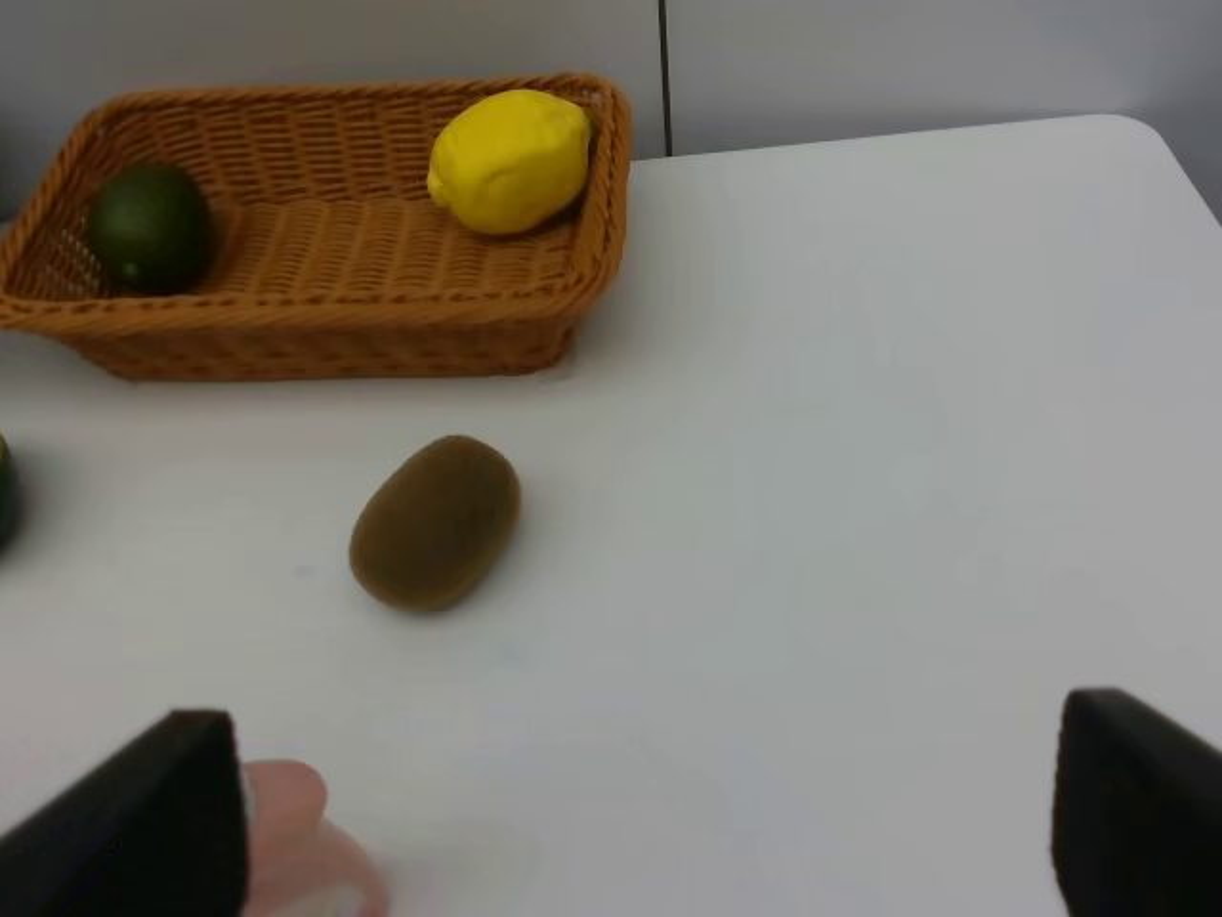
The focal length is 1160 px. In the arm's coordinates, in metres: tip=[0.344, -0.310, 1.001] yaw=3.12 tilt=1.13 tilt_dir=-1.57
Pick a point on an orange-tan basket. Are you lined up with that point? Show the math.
Orange-tan basket: pixel (325, 325)
Going straight down, the gripper lands: below the image
Error right in the image ≈ -0.128 m
Error up in the image ≈ 0.329 m
Image right, in the arm's axes = (cos(yaw), sin(yaw)) = (cos(3.12), sin(3.12)) = (-1.000, 0.022)
Image up, in the arm's axes = (-sin(yaw), cos(yaw)) = (-0.022, -1.000)
Move = error right · image right + error up · image up = -0.128 · (-1.000, 0.022) + 0.329 · (-0.022, -1.000) = (0.121, -0.332) m
Goal = tip + move = (0.344, -0.310) + (0.121, -0.332) = (0.465, -0.642) m
Distance to move = √(0.121² + (-0.332)²) = 0.353 m
Lined up (within 0.02 m)? 0.353 ≥ 0.02, so no
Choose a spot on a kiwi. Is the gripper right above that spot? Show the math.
Kiwi: pixel (436, 522)
Going straight down, the gripper lands: below the image
Error right in the image ≈ -0.075 m
Error up in the image ≈ 0.231 m
Image right, in the arm's axes = (cos(yaw), sin(yaw)) = (cos(3.12), sin(3.12)) = (-1.000, 0.022)
Image up, in the arm's axes = (-sin(yaw), cos(yaw)) = (-0.022, -1.000)
Move = error right · image right + error up · image up = -0.075 · (-1.000, 0.022) + 0.231 · (-0.022, -1.000) = (0.070, -0.233) m
Goal = tip + move = (0.344, -0.310) + (0.070, -0.233) = (0.414, -0.543) m
Distance to move = √(0.070² + (-0.233)²) = 0.243 m
Lined up (within 0.02 m)? 0.243 ≥ 0.02, so no
